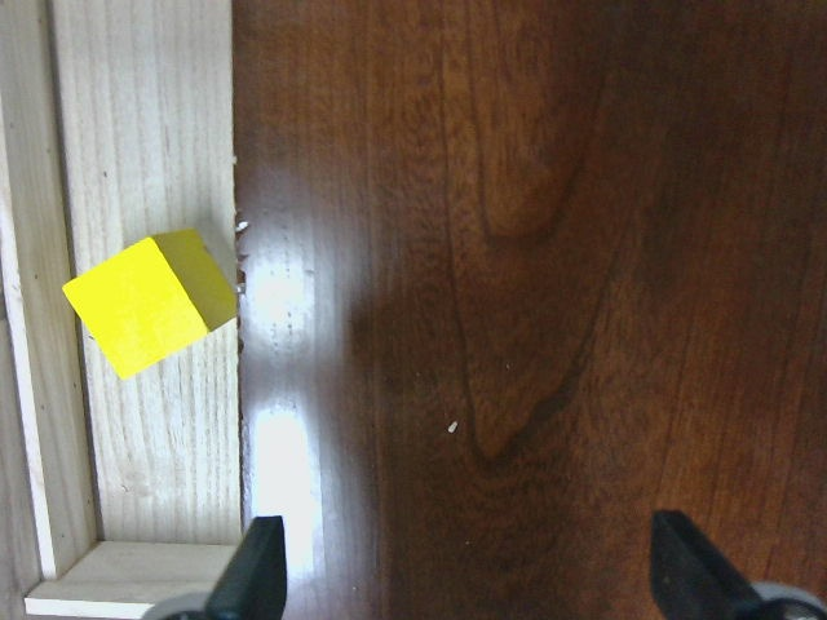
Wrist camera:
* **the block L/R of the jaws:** Left.
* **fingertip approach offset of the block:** 10.9 centimeters.
